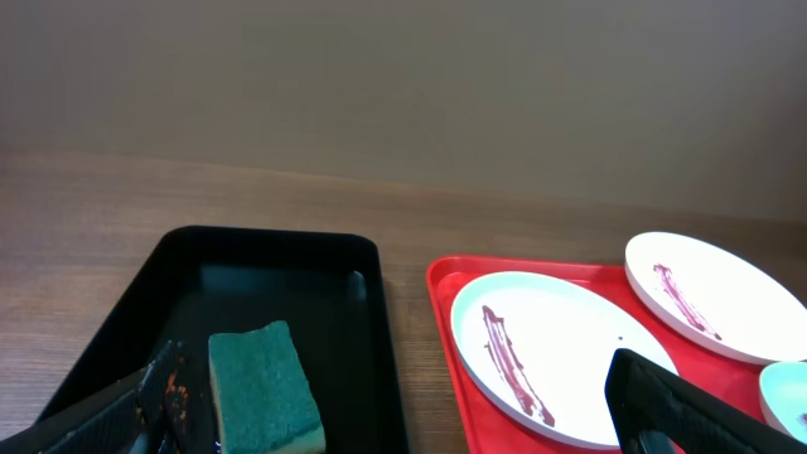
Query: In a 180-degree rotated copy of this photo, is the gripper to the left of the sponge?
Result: Yes.
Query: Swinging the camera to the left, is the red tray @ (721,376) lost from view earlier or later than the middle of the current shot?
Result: Earlier.
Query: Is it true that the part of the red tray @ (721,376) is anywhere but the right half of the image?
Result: No.
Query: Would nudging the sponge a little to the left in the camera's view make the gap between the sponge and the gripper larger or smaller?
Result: Larger.
